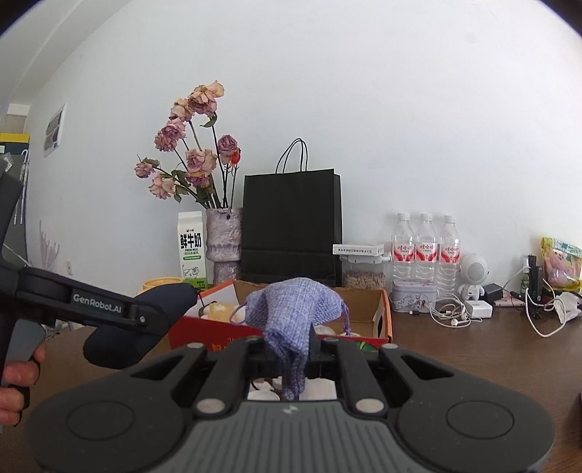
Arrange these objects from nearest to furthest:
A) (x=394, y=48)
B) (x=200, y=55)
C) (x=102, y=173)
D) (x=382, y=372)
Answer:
1. (x=382, y=372)
2. (x=394, y=48)
3. (x=200, y=55)
4. (x=102, y=173)

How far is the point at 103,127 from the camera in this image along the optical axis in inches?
40.17

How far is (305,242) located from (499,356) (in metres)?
0.489

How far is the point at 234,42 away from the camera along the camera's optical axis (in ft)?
2.423

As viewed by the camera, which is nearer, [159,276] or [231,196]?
[231,196]

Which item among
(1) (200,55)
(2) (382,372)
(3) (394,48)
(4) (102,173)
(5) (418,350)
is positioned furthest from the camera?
(4) (102,173)

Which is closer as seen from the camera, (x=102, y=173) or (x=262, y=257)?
(x=262, y=257)

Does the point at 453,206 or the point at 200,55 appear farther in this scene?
the point at 200,55

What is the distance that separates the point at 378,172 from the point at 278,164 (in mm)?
284

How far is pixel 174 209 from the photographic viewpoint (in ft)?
2.972

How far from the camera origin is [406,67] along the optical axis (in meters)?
0.587

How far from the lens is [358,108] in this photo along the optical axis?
659 millimetres

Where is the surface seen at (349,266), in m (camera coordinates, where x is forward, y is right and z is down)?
(0.651, 0.140, 0.010)

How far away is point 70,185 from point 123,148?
624 millimetres

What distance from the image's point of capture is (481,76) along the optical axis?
511 mm

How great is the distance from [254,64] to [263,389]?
3.076ft

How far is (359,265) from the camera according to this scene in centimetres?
63.5

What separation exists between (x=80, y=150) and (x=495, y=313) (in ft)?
6.479

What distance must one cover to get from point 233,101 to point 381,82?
47.6cm

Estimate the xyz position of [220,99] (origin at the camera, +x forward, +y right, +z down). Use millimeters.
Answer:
(788, -247, -565)

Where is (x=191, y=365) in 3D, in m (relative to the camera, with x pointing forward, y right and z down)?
(0.074, -0.030, 0.031)

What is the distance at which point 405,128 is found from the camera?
2.059 feet

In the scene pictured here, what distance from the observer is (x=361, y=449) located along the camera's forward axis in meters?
0.042
